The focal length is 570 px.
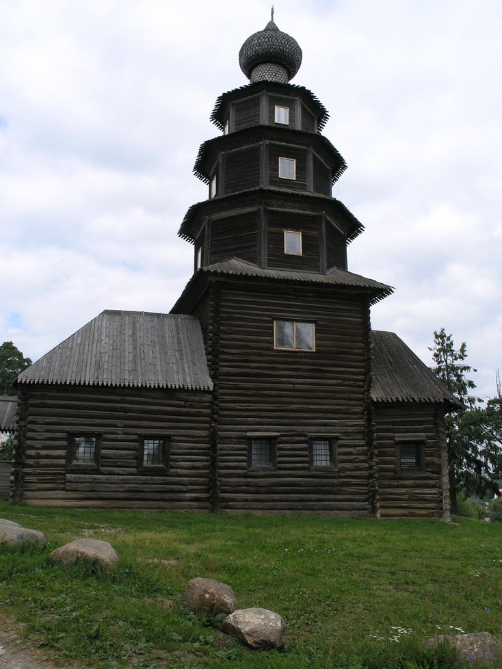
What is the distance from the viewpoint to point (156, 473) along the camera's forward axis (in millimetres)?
19333

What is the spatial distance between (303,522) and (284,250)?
10.2 metres

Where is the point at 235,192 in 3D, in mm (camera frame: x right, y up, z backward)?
(-619, 5716, -23107)

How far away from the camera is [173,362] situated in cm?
2067

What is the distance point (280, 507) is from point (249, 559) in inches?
338

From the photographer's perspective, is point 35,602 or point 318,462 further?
point 318,462

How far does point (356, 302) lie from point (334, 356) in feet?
7.93

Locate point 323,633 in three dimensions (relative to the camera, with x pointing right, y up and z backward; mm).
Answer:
(931, -3824, -7356)

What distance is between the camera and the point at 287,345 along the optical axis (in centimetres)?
2121

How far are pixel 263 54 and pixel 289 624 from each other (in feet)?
82.5

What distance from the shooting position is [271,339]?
69.0 feet

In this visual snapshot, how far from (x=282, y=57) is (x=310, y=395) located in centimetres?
1602

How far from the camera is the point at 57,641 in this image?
6.37 metres

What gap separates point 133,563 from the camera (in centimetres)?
918

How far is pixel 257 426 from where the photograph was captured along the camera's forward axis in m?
20.2

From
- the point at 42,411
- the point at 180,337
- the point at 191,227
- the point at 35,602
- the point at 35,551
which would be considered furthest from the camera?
the point at 191,227

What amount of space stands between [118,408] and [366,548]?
9624 millimetres

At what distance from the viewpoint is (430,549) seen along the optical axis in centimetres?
1386

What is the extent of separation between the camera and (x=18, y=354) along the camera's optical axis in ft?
169

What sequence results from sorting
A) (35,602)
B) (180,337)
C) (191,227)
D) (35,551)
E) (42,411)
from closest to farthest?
1. (35,602)
2. (35,551)
3. (42,411)
4. (180,337)
5. (191,227)

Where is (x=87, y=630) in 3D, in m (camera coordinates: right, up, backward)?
(-1.89, -3.41, -6.62)

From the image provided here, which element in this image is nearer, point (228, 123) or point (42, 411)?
point (42, 411)
